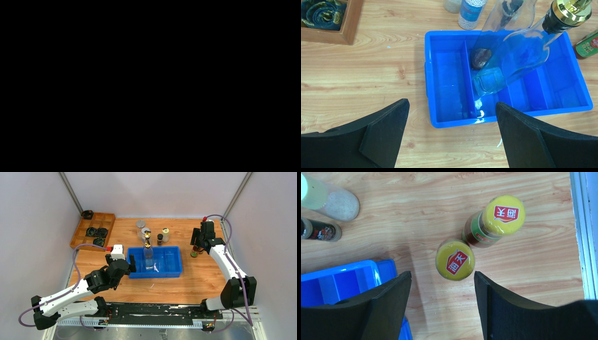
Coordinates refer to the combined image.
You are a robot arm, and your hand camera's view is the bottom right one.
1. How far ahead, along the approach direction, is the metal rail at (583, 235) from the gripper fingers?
~16.1 cm
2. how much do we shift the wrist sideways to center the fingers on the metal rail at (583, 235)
right by 29.7 cm
